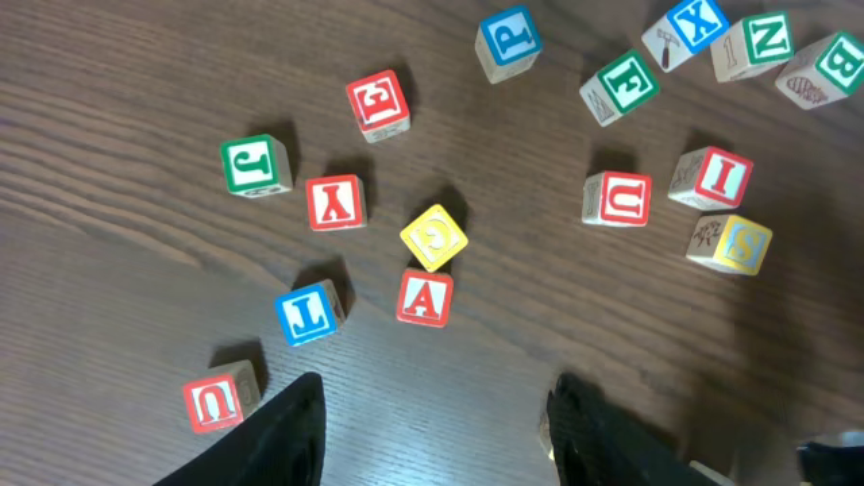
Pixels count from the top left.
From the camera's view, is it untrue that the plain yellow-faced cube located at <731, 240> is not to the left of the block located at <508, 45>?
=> No.
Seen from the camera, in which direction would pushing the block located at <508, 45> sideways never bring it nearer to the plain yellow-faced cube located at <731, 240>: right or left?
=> Left.
